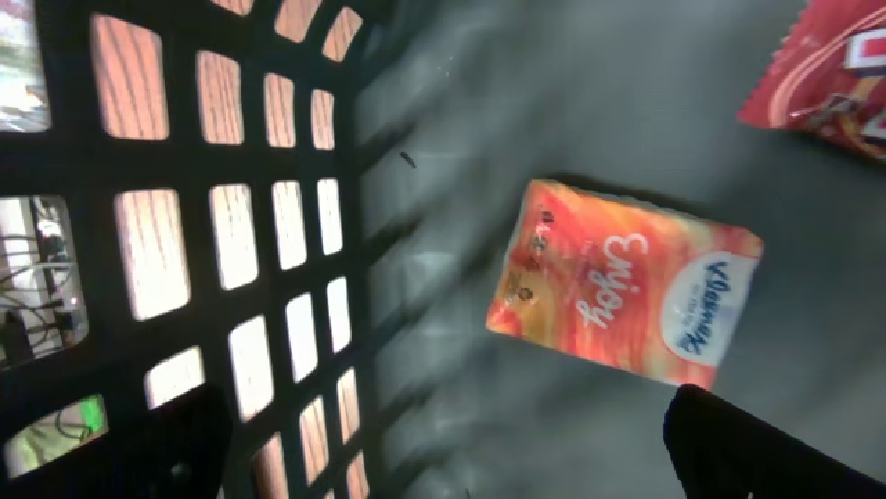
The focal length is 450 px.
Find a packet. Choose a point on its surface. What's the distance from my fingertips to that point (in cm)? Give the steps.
Where the fingertips would meet: at (441, 409), depth ≈ 9.5 cm
Packet: at (626, 282), depth ≈ 13.6 cm
Forward = object depth - fingertip depth = 13.6 - 9.5 = 4.1 cm
Right of the fingertips ≈ 5.6 cm
Down from the fingertips ≈ -2.4 cm
Total distance = √(forward² + right² + down²) = √(4.1² + 5.6² + (-2.4)²) = 7.3 cm
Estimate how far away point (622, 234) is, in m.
0.135
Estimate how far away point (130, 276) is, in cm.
8.4
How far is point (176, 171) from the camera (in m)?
0.093
